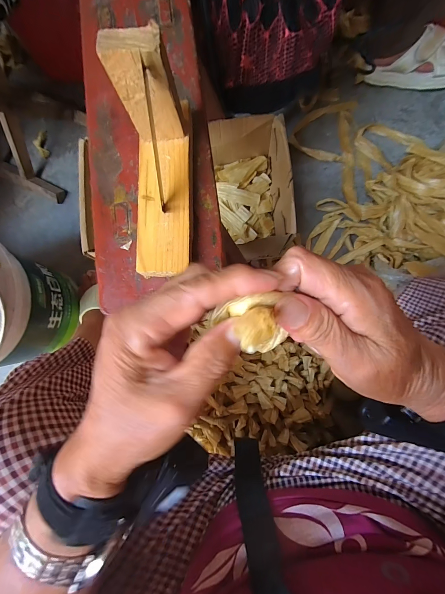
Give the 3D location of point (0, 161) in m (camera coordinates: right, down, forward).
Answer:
(-0.591, -0.361, 0.723)

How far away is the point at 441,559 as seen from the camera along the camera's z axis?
0.216 metres

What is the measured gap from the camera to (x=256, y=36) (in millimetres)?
339

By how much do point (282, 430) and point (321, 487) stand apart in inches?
8.37

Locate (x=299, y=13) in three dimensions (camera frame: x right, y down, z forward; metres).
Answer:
(0.093, -0.341, 0.328)

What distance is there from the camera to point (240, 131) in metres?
0.459

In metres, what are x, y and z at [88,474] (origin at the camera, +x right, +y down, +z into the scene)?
(-0.070, 0.092, 0.142)

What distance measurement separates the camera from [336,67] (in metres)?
0.670

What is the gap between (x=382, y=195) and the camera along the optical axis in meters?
0.646

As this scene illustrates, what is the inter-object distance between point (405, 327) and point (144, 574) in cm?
30.6

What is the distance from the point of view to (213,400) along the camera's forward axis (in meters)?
0.469

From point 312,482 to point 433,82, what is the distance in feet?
2.989

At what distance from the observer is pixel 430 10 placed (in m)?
0.556

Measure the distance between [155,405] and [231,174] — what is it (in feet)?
1.560

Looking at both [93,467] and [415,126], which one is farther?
[415,126]

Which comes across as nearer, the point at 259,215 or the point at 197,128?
the point at 197,128

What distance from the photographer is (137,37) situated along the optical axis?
6.51 inches

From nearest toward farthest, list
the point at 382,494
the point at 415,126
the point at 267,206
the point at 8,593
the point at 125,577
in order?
the point at 8,593
the point at 125,577
the point at 382,494
the point at 267,206
the point at 415,126

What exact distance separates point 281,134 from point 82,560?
52.3 centimetres

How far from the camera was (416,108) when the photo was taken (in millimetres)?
700

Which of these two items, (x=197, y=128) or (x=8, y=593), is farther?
(x=197, y=128)

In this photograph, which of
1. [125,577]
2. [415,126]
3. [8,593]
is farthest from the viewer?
[415,126]

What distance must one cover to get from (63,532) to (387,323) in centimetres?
20.7
